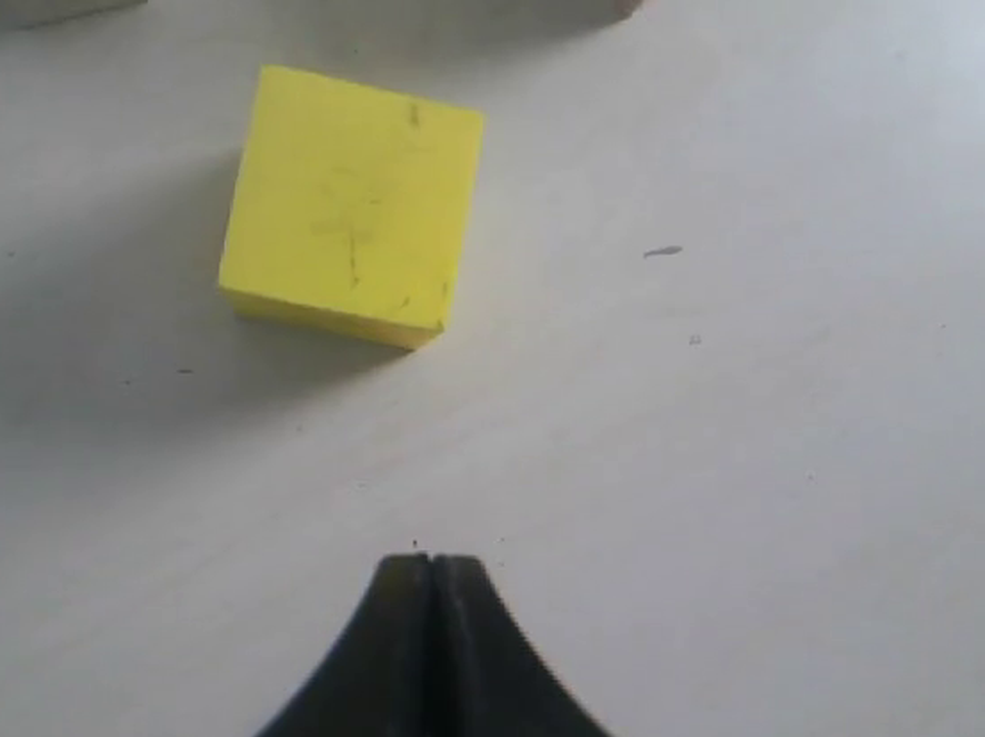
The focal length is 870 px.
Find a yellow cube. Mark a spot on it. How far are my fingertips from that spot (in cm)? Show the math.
Where the fingertips would meet: at (441, 620), depth ~ 12.0 cm
Yellow cube: at (358, 173), depth ~ 23.1 cm
Forward = object depth - fingertip depth = 23.1 - 12.0 = 11.1 cm
Right of the fingertips ~ -2.0 cm
Down from the fingertips ~ -8.8 cm
Straight-line distance = sqrt(forward**2 + right**2 + down**2) = sqrt(11.1**2 + (-2.0)**2 + (-8.8)**2) = 14.3 cm
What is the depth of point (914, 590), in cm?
30.8
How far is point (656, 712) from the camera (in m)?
0.295
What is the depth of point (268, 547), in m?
0.282
